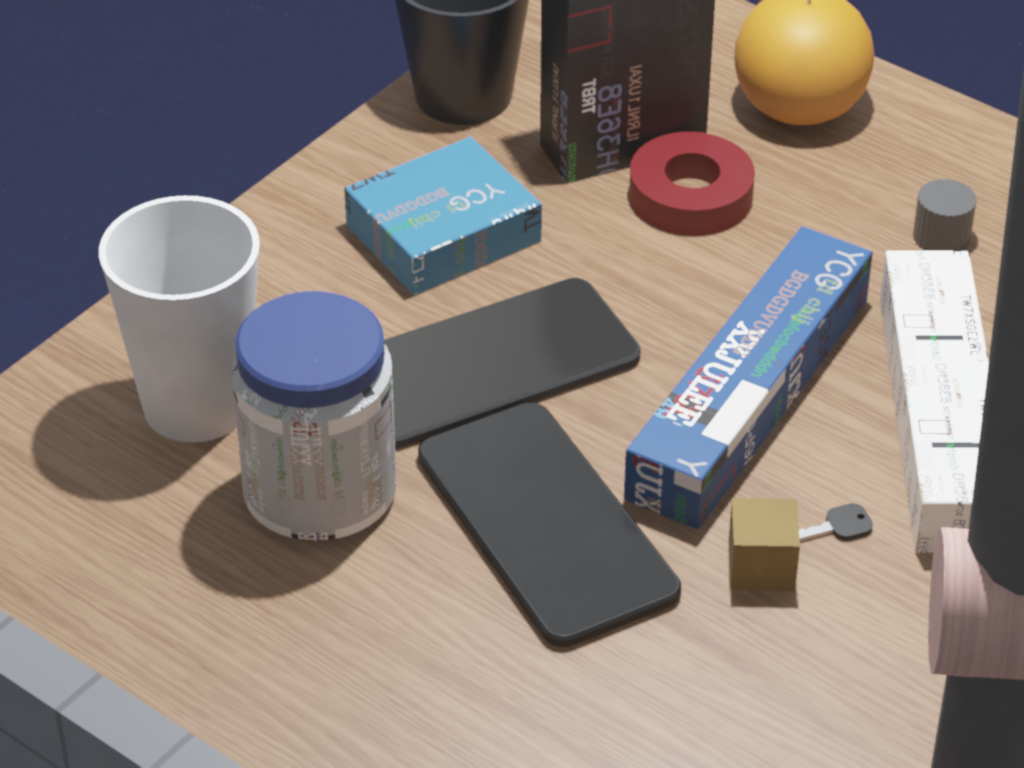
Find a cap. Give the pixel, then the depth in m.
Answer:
(944, 216), 1.494 m

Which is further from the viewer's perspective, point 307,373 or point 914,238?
point 914,238

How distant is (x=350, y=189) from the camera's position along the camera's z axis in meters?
1.510

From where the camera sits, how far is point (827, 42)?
154.7cm

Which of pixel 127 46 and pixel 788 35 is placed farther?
pixel 127 46

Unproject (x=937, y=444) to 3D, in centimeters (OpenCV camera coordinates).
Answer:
(21.3, 3.0, 135.0)

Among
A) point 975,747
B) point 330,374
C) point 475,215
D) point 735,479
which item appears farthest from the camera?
point 475,215

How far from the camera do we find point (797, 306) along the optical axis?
142.6 cm

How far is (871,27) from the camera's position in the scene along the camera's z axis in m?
3.079

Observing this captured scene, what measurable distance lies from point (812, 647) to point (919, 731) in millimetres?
69

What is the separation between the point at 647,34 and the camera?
1508 mm

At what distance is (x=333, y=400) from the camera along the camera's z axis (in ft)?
4.218

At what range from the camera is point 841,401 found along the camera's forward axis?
1426 mm

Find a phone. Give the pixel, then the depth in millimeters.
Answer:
(549, 524), 1349 millimeters

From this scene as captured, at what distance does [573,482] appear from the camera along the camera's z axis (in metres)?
1.371

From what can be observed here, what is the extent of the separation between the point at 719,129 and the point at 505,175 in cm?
15.2

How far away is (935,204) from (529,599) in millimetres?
358

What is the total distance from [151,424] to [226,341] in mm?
81

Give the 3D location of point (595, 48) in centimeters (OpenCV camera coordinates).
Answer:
(4.6, -18.7, 150.0)
